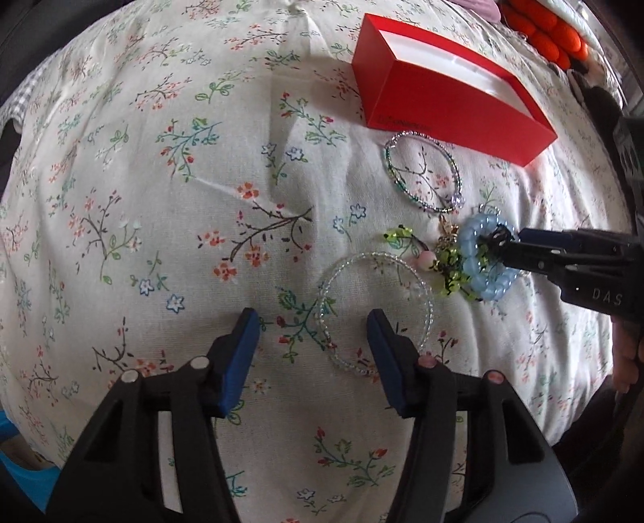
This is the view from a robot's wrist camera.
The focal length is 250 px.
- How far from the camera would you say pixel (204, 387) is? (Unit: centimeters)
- around 6.5 cm
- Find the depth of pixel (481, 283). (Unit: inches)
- around 4.9 in
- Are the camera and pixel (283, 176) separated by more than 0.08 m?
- yes
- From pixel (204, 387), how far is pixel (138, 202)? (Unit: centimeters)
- around 11.0 cm
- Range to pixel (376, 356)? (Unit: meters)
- around 0.097 m
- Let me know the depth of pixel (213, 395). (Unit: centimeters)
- around 6.3 cm
